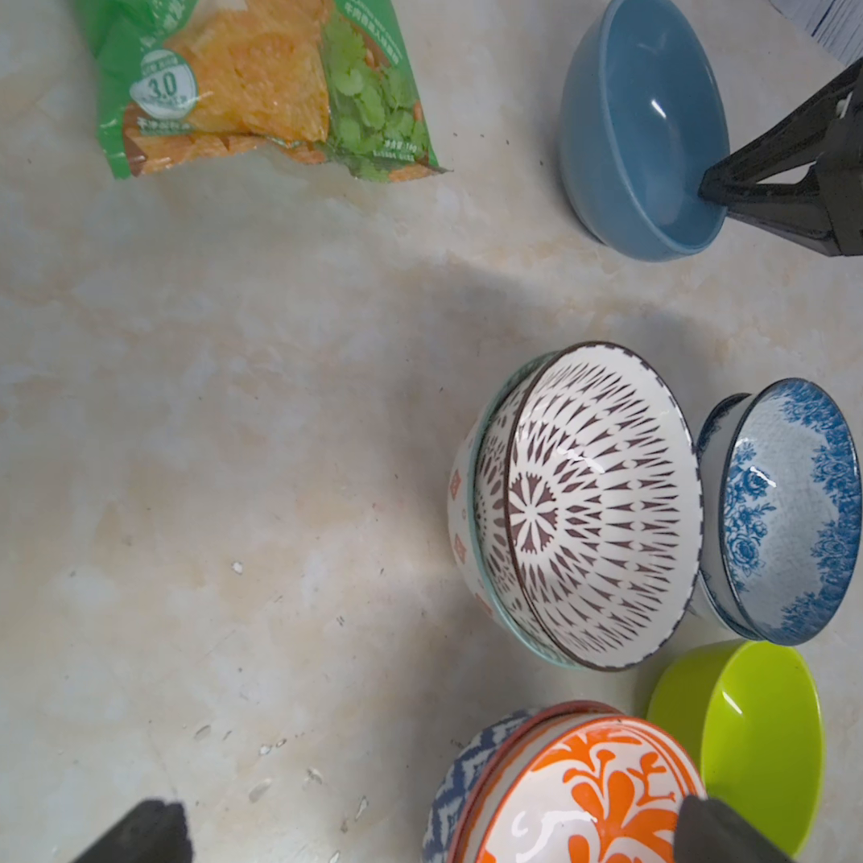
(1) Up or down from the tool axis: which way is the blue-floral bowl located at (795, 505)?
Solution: down
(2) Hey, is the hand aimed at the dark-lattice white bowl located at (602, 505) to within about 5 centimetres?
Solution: nope
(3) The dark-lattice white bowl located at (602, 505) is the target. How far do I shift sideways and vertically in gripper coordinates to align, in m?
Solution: right by 0.09; down by 0.03
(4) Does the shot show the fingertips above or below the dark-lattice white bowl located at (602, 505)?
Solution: below
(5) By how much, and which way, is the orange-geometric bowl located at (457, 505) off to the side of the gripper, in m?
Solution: right by 0.02
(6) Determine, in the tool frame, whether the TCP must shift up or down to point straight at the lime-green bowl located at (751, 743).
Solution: down
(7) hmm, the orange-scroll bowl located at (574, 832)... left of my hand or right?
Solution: right
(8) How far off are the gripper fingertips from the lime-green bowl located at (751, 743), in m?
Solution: 0.30
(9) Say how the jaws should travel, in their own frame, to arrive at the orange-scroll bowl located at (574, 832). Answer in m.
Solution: right by 0.07; down by 0.14; forward by 0.09
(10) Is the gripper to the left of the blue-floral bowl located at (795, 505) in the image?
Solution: yep
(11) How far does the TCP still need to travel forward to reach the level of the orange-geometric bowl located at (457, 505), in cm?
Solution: 11
